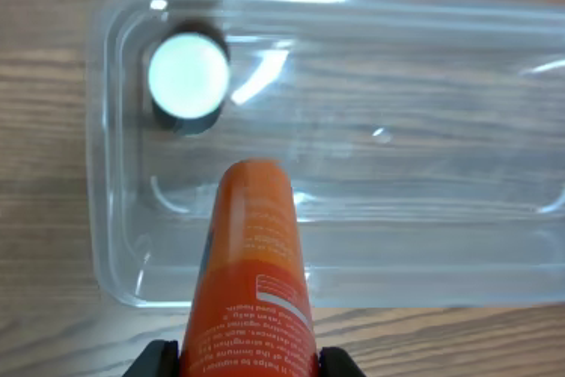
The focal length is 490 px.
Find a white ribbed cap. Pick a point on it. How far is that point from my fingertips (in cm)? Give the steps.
Where the fingertips would meet: at (240, 367), depth ~ 9.5 cm
White ribbed cap: at (187, 64), depth ~ 17.1 cm
Ahead = object depth - fingertip depth = 17.1 - 9.5 = 7.6 cm
Right of the fingertips ~ -1.9 cm
Down from the fingertips ~ -7.9 cm
Distance = sqrt(ahead**2 + right**2 + down**2) = sqrt(7.6**2 + (-1.9)**2 + (-7.9)**2) = 11.1 cm
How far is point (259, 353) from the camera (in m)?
0.084
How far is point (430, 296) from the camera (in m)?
0.339
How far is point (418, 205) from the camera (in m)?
0.321
